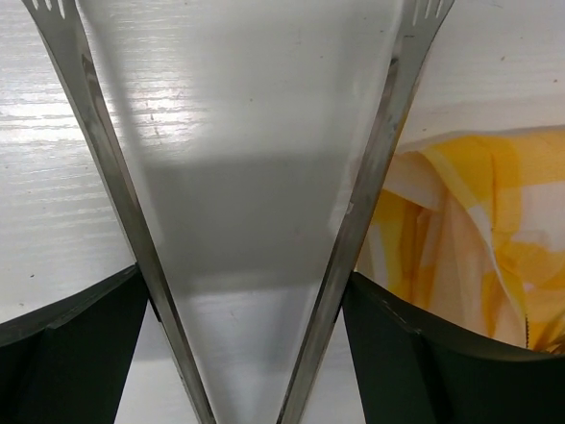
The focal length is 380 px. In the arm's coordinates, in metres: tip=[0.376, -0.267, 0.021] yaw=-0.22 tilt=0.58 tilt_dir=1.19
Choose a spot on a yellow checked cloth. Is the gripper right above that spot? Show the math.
Yellow checked cloth: at (465, 240)
Where the gripper would land: (241, 271)
Gap right in the picture ≈ 0.073 m
Gap up in the picture ≈ 0.021 m
Picture right, in the arm's axes = (cos(yaw), sin(yaw)) = (cos(-0.22), sin(-0.22)) = (0.976, -0.218)
Picture up, in the arm's axes = (-sin(yaw), cos(yaw)) = (0.218, 0.976)
Move = gap right * picture right + gap up * picture up = 0.073 * (0.976, -0.218) + 0.021 * (0.218, 0.976) = (0.076, 0.005) m
New position = tip + move = (0.376, -0.267) + (0.076, 0.005) = (0.452, -0.262) m
Distance to move = sqrt(0.076^2 + 0.005^2) = 0.076 m
Lined up (within 0.02 m)? 0.076 >= 0.02, so no
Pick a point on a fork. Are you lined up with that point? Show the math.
Fork: at (423, 16)
Where the gripper would land: (241, 271)
Gap right in the picture ≈ 0.061 m
Gap up in the picture ≈ 0.093 m
Picture right, in the arm's axes = (cos(yaw), sin(yaw)) = (cos(-0.22), sin(-0.22)) = (0.976, -0.218)
Picture up, in the arm's axes = (-sin(yaw), cos(yaw)) = (0.218, 0.976)
Move = gap right * picture right + gap up * picture up = 0.061 * (0.976, -0.218) + 0.093 * (0.218, 0.976) = (0.080, 0.077) m
New position = tip + move = (0.376, -0.267) + (0.080, 0.077) = (0.456, -0.190) m
Distance to move = sqrt(0.080^2 + 0.077^2) = 0.111 m
Lined up (within 0.02 m)? 0.111 >= 0.02, so no
